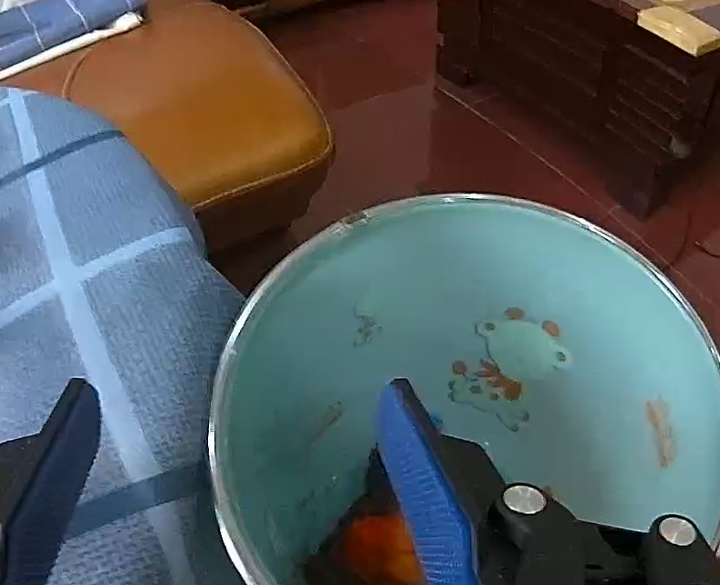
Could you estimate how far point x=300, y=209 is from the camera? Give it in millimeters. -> 910 millimeters
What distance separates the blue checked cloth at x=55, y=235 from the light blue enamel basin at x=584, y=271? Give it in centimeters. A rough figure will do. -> 26 centimeters
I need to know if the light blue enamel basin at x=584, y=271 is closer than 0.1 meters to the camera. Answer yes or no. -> no
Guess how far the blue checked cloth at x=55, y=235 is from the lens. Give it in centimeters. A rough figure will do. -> 24 centimeters
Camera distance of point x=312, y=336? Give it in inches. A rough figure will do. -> 11 inches
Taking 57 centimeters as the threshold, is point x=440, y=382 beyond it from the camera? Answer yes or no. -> no
